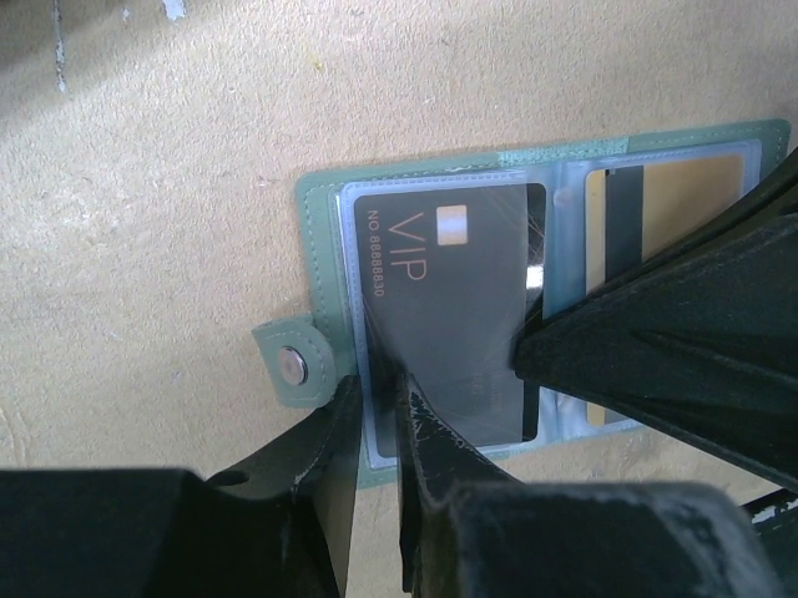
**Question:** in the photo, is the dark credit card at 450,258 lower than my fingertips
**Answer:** No.

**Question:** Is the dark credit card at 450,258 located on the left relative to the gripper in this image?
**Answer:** No

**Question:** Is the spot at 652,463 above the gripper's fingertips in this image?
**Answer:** No.

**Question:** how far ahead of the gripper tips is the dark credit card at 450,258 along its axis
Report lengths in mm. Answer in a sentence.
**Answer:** The remaining forward travel before the fingers are even with the dark credit card at 450,258 is 25 millimetres.

